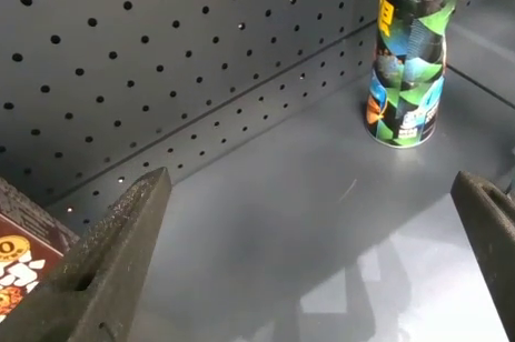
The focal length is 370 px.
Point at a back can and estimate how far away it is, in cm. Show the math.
Pixel: (405, 74)
Opposite edges: (373, 66), (444, 75)
Apparent span = sqrt((444 - 373)**2 + (75 - 66)**2) = 72 px
Actual span ~ 5.5 cm
Depth = focal length * actual span / apparent span = 370 * 5.5 / 72 = 28.3 cm
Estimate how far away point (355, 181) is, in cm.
33.5
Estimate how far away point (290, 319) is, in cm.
27.4
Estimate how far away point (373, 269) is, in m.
0.289
